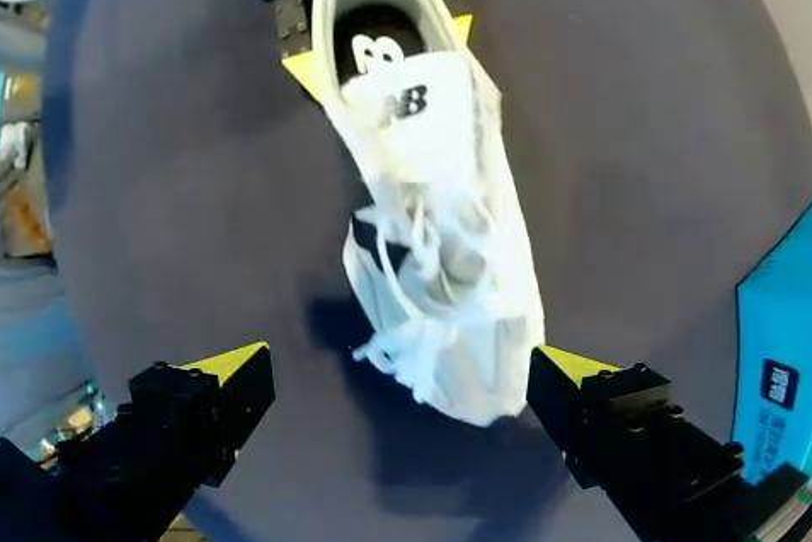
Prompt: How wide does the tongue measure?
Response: Somewhere near 1.7 inches.

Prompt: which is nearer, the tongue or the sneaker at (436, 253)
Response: The tongue, I think.

